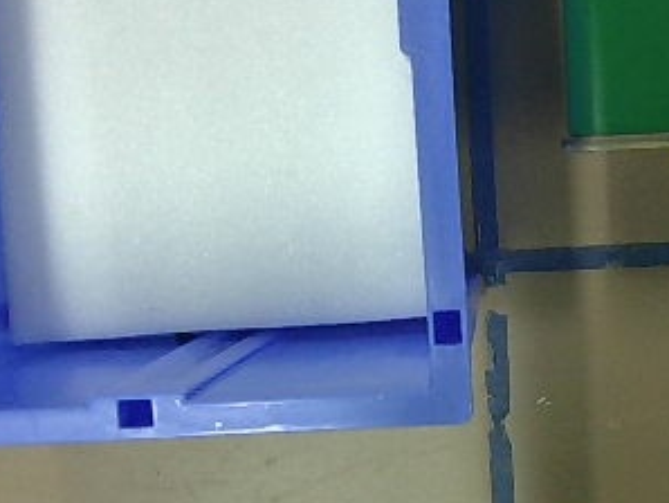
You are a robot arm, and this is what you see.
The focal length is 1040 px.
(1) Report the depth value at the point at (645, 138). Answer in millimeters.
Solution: 356 mm.
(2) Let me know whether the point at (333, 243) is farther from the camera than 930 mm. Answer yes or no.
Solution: No.
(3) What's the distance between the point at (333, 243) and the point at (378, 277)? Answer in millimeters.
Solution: 22 mm.
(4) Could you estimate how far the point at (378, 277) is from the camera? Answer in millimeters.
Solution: 412 mm.
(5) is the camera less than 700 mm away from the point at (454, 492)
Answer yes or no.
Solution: Yes.
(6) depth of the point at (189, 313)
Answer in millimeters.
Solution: 425 mm.
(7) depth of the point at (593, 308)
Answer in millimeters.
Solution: 432 mm.
